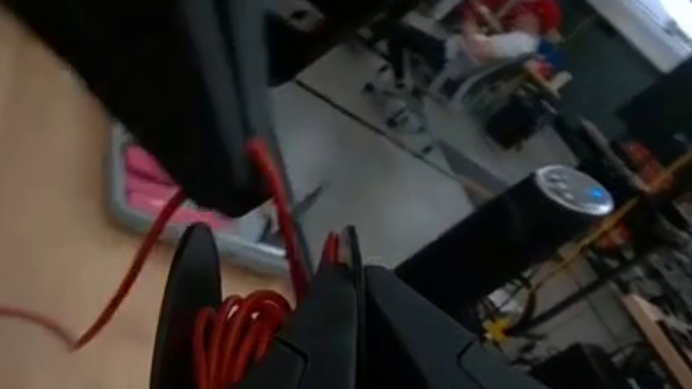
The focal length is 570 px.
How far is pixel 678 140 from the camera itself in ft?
7.784

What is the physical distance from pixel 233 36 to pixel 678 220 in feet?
8.572

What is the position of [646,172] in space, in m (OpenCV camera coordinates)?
(1.215, -0.090, 2.418)

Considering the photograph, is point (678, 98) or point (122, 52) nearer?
point (122, 52)

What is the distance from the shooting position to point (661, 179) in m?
2.349

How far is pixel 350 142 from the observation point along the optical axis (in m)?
3.208

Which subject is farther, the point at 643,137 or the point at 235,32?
the point at 643,137

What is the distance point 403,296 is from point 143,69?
2.56 inches

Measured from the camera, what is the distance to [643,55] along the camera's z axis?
465.3cm

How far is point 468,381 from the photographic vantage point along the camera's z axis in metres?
0.065

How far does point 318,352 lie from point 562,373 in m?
2.087

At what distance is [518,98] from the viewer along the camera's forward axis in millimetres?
4937

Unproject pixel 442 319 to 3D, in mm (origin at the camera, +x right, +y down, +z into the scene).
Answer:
(13, 17, 82)

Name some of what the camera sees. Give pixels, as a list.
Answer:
- small red coil (233, 342)
- red wire (281, 202)
- black spool (184, 312)

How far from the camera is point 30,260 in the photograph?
375mm

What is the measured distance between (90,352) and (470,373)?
362 millimetres

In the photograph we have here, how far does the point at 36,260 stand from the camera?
14.88 inches

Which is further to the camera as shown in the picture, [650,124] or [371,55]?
[371,55]
